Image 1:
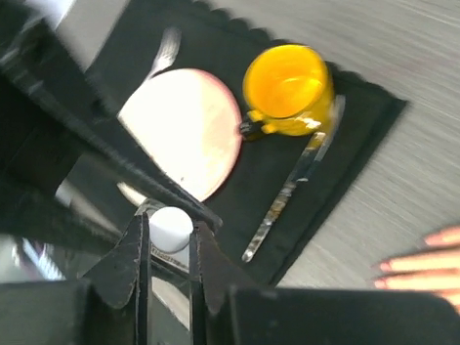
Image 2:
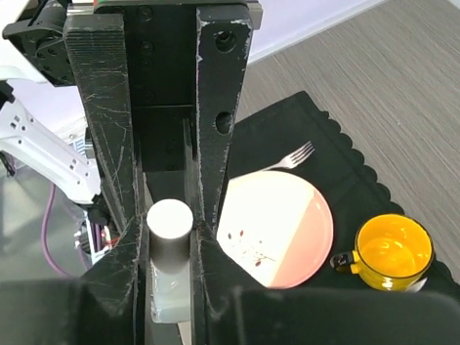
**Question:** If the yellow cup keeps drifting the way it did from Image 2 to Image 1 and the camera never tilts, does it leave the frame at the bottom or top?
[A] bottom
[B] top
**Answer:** B

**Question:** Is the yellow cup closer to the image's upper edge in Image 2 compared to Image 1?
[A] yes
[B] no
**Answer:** B

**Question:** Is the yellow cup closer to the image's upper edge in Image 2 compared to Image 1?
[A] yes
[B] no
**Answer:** B

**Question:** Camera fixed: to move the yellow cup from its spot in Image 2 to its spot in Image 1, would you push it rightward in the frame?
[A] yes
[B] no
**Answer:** B

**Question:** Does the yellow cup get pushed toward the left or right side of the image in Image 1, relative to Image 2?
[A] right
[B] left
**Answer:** B

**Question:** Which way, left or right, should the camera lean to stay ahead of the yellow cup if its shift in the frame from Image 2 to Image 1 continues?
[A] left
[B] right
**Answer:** A

